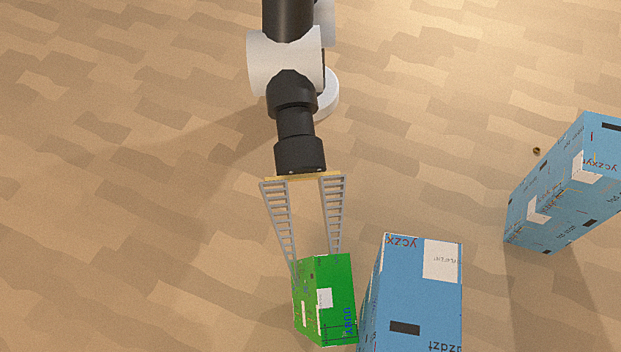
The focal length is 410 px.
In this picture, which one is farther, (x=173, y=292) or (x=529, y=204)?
(x=173, y=292)

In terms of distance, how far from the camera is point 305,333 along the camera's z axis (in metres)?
0.470

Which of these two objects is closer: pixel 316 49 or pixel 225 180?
pixel 316 49

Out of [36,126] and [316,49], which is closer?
[316,49]

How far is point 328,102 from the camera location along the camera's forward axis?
27.09 inches

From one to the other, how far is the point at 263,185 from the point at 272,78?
0.133 m

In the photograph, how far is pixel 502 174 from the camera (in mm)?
648

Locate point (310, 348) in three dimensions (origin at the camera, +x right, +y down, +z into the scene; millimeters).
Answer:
(0, 227, 544)

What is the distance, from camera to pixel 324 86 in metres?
0.696

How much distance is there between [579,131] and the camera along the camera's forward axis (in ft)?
1.439

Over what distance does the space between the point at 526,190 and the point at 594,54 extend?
1.250ft

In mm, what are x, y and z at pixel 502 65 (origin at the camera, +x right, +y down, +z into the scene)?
(348, -199, 749)

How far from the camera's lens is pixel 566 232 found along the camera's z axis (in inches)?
20.35

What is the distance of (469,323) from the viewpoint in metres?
0.549

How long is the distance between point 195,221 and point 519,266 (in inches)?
18.75

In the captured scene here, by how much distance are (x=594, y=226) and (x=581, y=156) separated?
0.122m

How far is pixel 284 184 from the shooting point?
0.499 m
